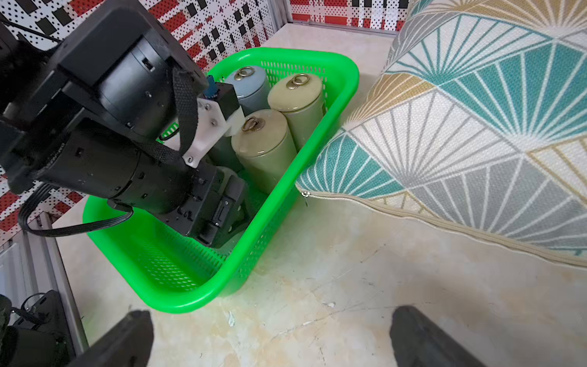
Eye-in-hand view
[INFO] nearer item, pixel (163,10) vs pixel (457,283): pixel (457,283)
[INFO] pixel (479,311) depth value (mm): 264
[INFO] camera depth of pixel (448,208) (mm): 221
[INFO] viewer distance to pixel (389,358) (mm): 255
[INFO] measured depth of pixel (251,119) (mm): 340
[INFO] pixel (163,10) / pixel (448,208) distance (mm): 616
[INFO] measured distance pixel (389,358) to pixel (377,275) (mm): 73
